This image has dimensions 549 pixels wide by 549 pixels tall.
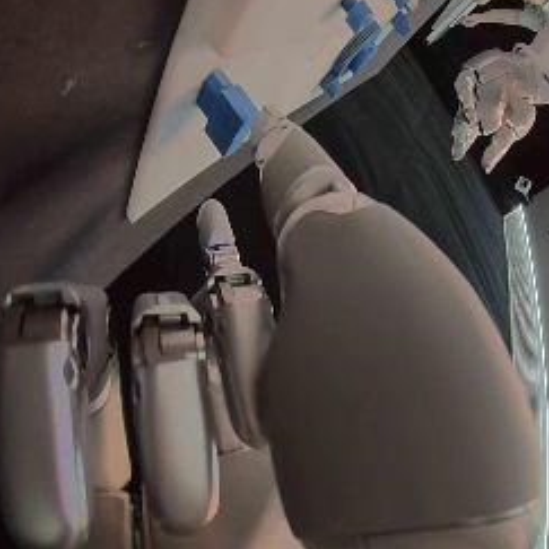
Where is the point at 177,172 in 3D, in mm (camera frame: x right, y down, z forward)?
(-63, -52, 186)

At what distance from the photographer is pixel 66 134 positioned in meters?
0.080

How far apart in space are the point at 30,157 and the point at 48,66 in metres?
0.026

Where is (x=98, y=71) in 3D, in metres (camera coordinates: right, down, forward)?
(-0.052, -0.047, 0.073)

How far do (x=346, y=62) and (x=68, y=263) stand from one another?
0.871 ft

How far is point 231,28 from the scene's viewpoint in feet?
0.260

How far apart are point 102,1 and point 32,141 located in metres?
0.038

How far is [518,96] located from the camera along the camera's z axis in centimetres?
28.3

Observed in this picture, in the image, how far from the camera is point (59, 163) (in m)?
0.087

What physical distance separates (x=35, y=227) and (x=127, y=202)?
66mm

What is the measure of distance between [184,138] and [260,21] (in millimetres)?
79

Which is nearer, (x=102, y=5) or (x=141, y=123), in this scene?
(x=102, y=5)

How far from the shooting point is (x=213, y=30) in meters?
0.082

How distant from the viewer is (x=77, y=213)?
0.119 m

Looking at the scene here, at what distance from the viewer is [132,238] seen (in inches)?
8.17

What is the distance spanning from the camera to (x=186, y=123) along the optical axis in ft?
0.457

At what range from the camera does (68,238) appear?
0.126 metres

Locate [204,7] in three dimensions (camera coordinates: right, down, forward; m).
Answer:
(-0.022, -0.065, 0.078)

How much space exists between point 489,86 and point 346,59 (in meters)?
0.213
